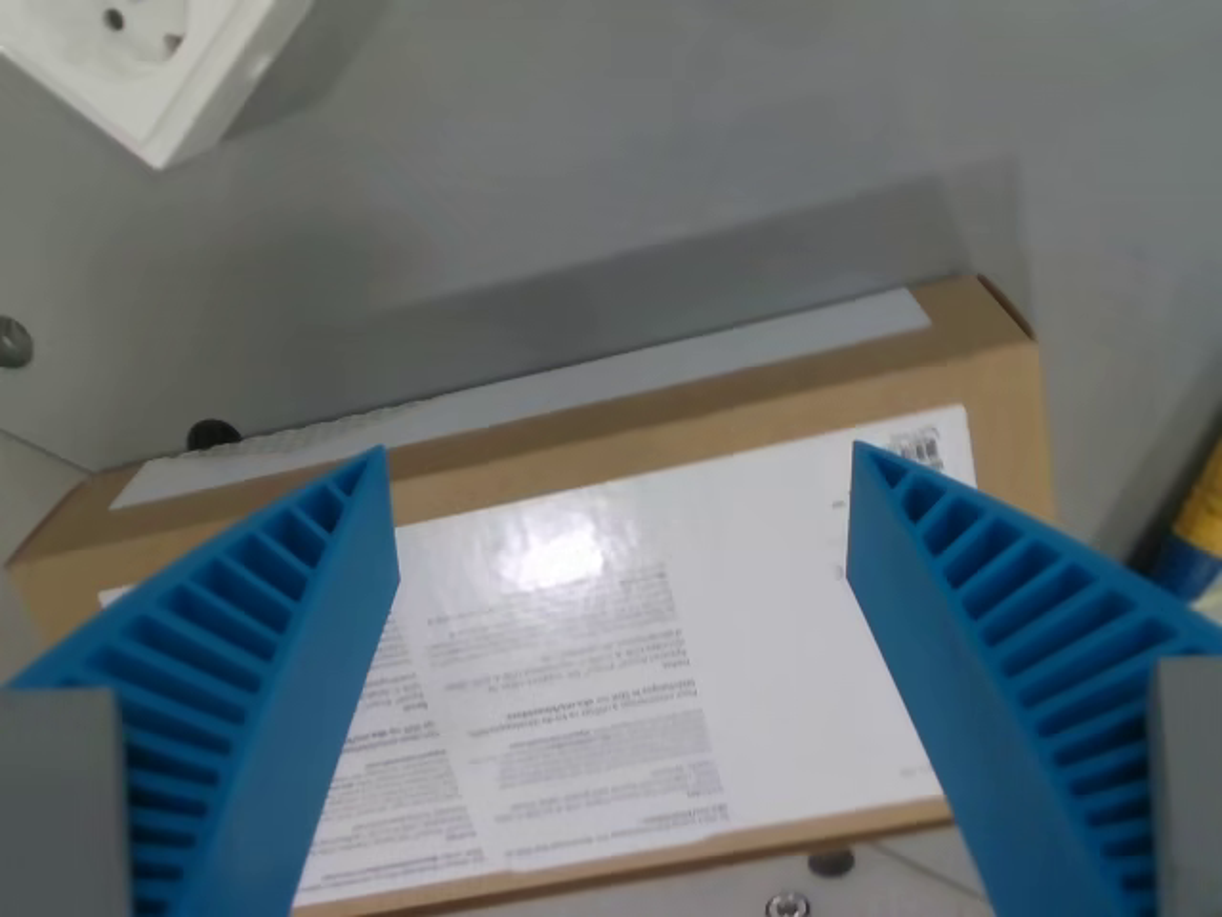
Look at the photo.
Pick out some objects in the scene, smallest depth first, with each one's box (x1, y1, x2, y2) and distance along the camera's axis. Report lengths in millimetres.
- white power socket: [0, 0, 313, 168]; 279 mm
- brown cardboard box: [10, 277, 1052, 917]; 297 mm
- metal screw: [0, 315, 32, 369]; 361 mm

